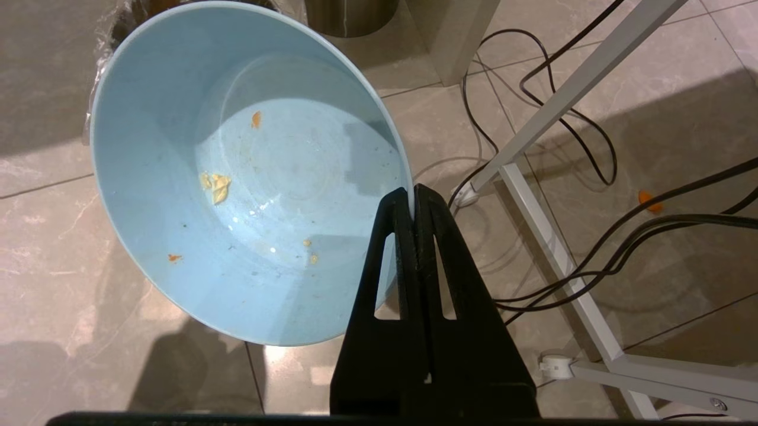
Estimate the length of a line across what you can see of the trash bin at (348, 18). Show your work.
True size ≈ 17.6 cm
Opposite edges: (307, 18), (391, 18)
Size in pixels = 391 - 307 = 84 px
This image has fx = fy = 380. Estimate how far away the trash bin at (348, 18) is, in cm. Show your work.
Depth = focal length × true size / size in pixels = 380 × 17.6 / 84 = 79.6 cm
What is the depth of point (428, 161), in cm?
75.0
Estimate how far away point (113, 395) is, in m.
0.588
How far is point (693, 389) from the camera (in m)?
0.400
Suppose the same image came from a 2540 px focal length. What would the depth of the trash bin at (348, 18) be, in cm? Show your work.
Depth = focal length × true size / size in pixels = 2540 × 17.6 / 84 = 532.2 cm
